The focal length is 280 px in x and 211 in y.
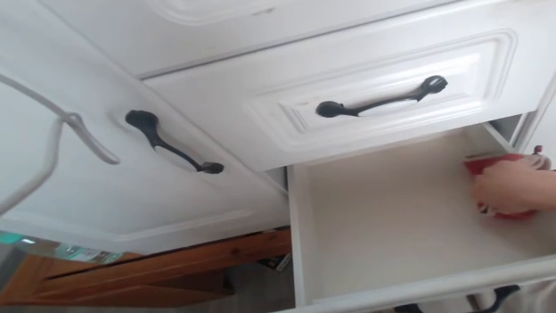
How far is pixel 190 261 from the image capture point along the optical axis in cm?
71.6

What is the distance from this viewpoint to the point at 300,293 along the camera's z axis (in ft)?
1.14

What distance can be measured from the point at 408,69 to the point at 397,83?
0.80 inches

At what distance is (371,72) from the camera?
0.25 metres

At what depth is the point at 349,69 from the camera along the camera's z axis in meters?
0.25

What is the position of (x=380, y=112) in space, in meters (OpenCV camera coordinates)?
(0.102, -0.059, 0.258)

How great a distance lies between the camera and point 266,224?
2.000 ft

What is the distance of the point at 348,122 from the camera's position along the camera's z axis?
311 mm

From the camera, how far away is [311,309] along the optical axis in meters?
0.26

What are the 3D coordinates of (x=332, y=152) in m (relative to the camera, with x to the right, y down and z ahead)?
(0.078, -0.008, 0.385)

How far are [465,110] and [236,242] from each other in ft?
1.98

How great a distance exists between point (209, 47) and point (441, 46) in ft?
0.65

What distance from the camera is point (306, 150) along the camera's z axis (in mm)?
372

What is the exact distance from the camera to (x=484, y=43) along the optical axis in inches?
8.37

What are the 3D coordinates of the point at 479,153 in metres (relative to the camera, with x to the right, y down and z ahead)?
(0.349, -0.006, 0.411)
